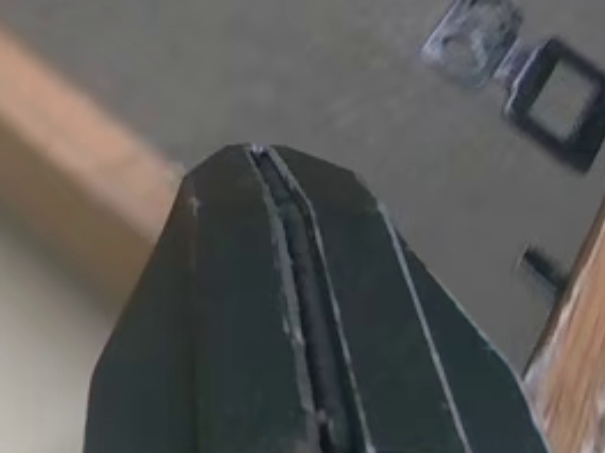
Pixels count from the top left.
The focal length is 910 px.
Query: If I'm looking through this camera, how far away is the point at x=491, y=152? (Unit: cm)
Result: 13.4
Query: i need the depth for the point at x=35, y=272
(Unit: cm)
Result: 11.8
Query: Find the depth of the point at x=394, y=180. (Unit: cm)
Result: 12.5
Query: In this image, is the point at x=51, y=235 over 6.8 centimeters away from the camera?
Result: yes
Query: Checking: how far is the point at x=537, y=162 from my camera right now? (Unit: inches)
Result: 5.4
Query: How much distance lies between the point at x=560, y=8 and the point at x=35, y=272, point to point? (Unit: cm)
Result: 9.8
